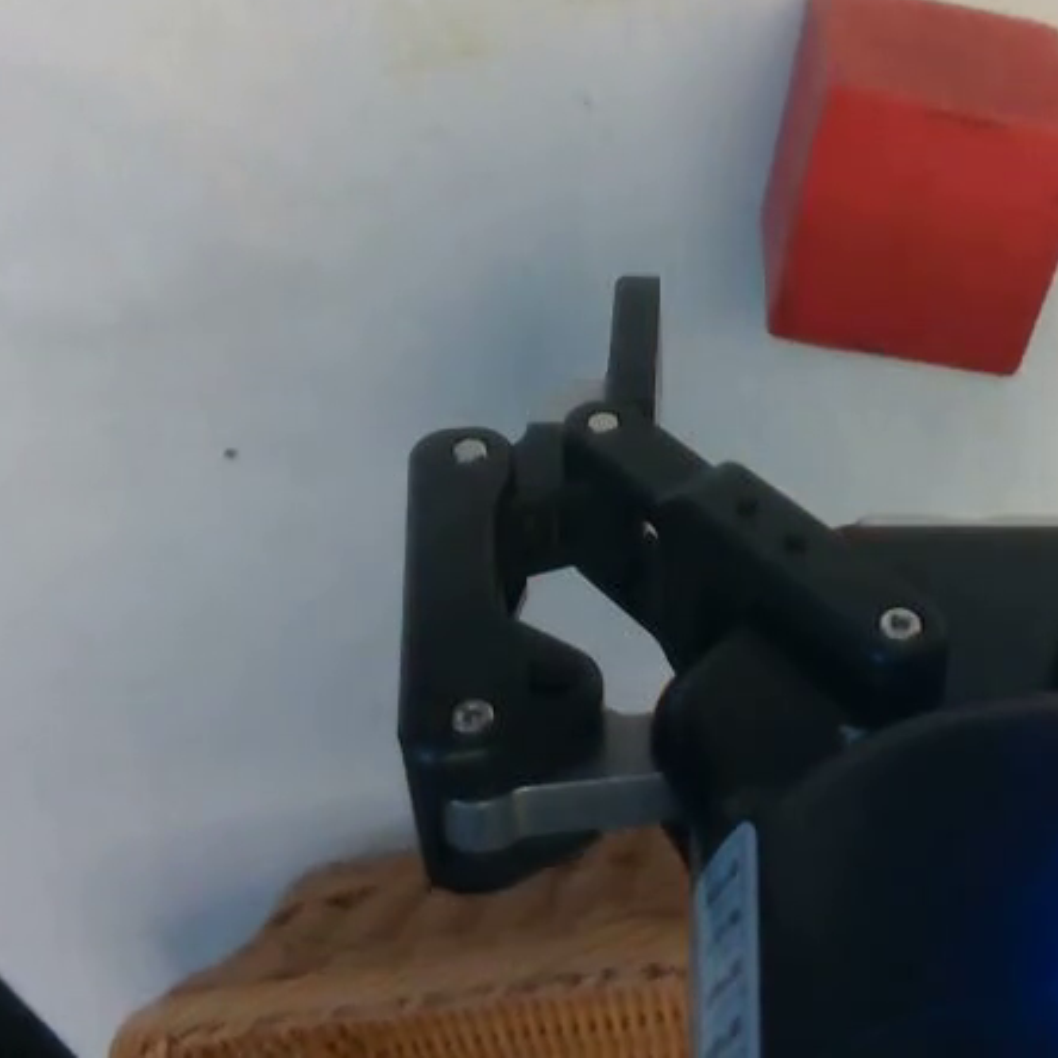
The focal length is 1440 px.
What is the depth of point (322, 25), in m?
0.28
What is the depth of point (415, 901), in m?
0.41
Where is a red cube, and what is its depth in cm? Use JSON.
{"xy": [928, 179], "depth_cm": 24.2}
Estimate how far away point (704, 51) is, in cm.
28.4
